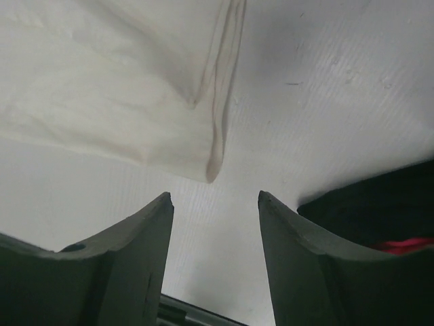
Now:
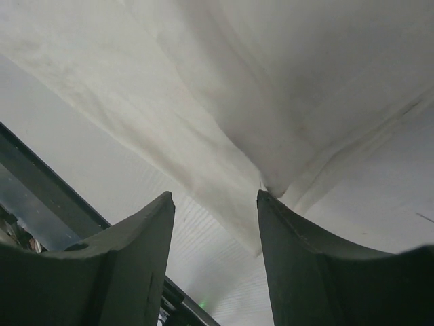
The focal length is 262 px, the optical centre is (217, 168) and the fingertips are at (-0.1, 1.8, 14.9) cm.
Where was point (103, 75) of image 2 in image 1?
[41, 95]
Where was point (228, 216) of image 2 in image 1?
[175, 161]
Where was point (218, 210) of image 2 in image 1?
[167, 162]
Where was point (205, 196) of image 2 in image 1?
[154, 158]
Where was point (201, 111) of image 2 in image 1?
[124, 84]
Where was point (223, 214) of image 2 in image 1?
[171, 162]
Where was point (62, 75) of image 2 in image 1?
[4, 114]
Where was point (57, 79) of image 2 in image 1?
[1, 121]
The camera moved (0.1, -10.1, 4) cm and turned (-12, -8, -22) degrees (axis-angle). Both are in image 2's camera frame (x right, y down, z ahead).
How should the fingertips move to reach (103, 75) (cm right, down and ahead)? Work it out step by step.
In image 1: (41, 95)
Lens distortion: small
With the camera's turn undone = (41, 95) rotated by (12, 8, 22) degrees = (124, -18)
Parallax in y = -18 − 75 = -93 px
Pixels from centre = -18 − 168 = -186 px
Depth = (focal length × move down − pixels from centre × move ahead) ÷ parallax = (262 × (-10.1) − (-186) × 4) ÷ (-93) = (-2646.2 − (-744)) ÷ (-93) = -1902.2 ÷ (-93) = 20.5 cm
Right of the camera = (x − centre x) × depth ÷ focal length = (103 − 217) × 20.5 ÷ 262 = -8.9 cm
Down from the camera = (y − centre y) × depth ÷ focal length = (75 − 168) × 20.5 ÷ 262 = -7.3 cm
Offset = (right, down, depth) − fingertips = (-8.9, -7.3, 20.5) − (-0.1, 1.8, 14.9) = (-8.8, -9.1, 5.6) cm
Would closing now pinch that exact spot? no
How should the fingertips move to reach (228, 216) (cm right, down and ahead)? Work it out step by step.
In image 1: (175, 161)
Lens distortion: small
With the camera's turn undone = (175, 161) rotated by (12, 8, 22) degrees = (227, 98)
Parallax in y = 98 − 216 = -118 px
Pixels from centre = 98 − 168 = -70 px
Depth = (focal length × move down − pixels from centre × move ahead) ÷ parallax = (262 × (-10.1) − (-70) × 4) ÷ (-118) = (-2646.2 − (-280)) ÷ (-118) = -2366.2 ÷ (-118) = 20.1 cm
Right of the camera = (x − centre x) × depth ÷ focal length = (228 − 217) × 20.1 ÷ 262 = 0.8 cm
Down from the camera = (y − centre y) × depth ÷ focal length = (216 − 168) × 20.1 ÷ 262 = 3.7 cm
Offset = (right, down, depth) − fingertips = (0.8, 3.7, 20.1) − (-0.1, 1.8, 14.9) = (0.9, 1.9, 5.2) cm
Would closing now pinch that exact spot? no
